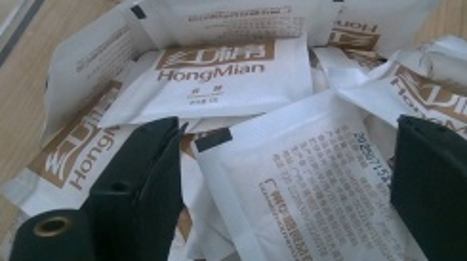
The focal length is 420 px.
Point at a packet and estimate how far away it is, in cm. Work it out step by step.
Location: (222, 80)
Edges: (123, 89), (309, 73)
Apparent span = √((309 - 123)² + (89 - 73)²) = 187 px
Real span ≈ 6.4 cm
Distance from the camera = focal length × real span / apparent span = 420 × 6.4 / 187 = 14.4 cm
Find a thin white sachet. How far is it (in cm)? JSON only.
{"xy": [296, 170], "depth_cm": 11.0}
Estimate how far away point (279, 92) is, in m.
0.13
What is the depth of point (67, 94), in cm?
13.3
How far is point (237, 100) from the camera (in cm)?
12.8
